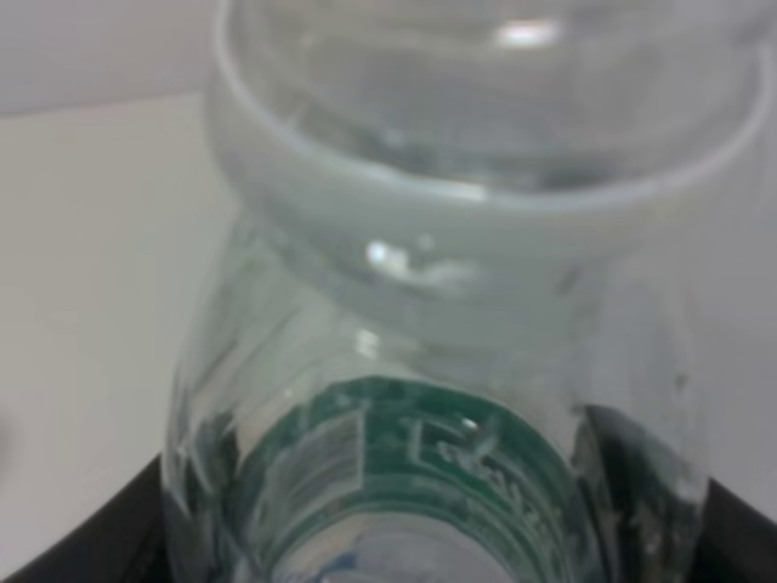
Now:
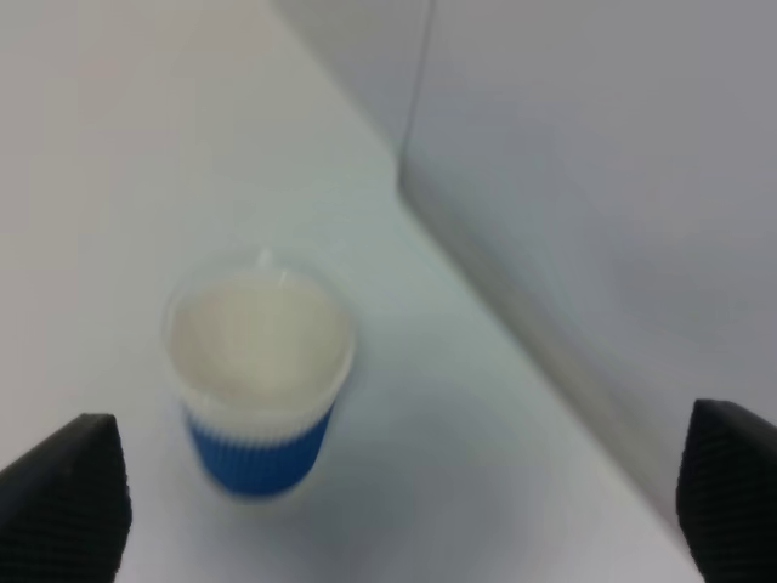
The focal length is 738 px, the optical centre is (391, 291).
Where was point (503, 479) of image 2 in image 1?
out of view
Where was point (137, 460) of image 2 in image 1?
out of view
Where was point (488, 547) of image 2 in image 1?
out of view
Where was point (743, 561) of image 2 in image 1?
on the gripper
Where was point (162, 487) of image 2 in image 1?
out of view
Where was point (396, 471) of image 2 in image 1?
out of view
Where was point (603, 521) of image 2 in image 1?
out of view
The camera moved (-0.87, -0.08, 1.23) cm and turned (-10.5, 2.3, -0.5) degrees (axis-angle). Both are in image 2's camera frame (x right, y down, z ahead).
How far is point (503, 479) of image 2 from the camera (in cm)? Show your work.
Match in image 1: out of view, so can't triangulate
Depth ≈ 38.9 cm
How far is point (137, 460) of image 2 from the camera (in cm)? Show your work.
Match in image 1: out of view, so can't triangulate
Depth ≈ 36.6 cm
